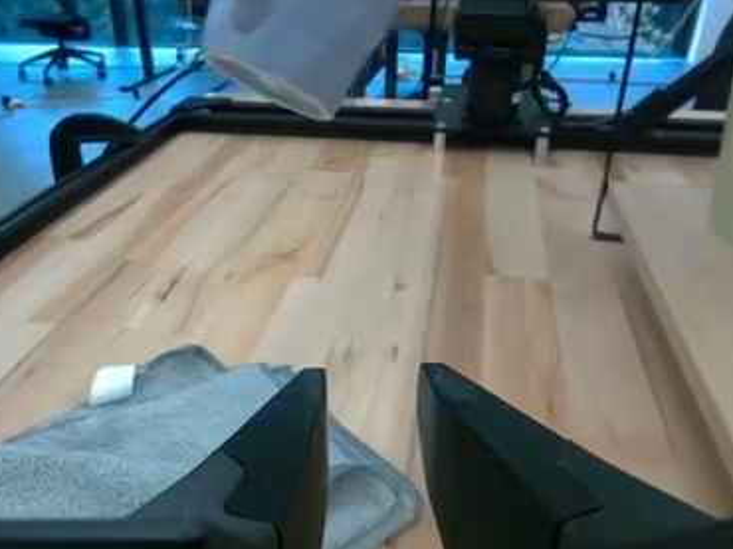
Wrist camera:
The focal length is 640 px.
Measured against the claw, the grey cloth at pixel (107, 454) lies left.
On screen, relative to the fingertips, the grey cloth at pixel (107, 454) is lower.
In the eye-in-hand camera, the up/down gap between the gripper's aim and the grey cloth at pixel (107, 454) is 11.0 cm down.
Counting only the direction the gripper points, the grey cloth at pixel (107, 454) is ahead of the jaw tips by 13.9 cm.
